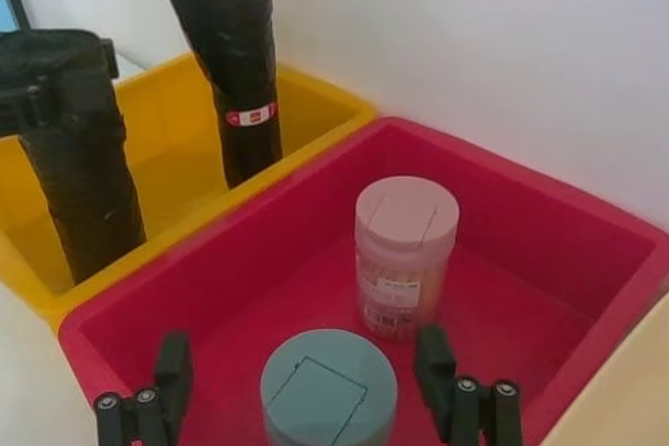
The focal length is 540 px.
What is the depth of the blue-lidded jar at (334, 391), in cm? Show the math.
True size ≈ 4.7 cm
Edge pixels: (261, 390), (396, 392)
Size in pixels = sqrt((396 - 261)^2 + (392 - 390)^2) = 135 px
Distance from the camera = focal length * true size / size in pixels = 540 * 4.7 / 135 = 18.8 cm
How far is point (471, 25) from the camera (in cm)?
28.3
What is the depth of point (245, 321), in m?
0.311
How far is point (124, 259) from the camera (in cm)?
26.1
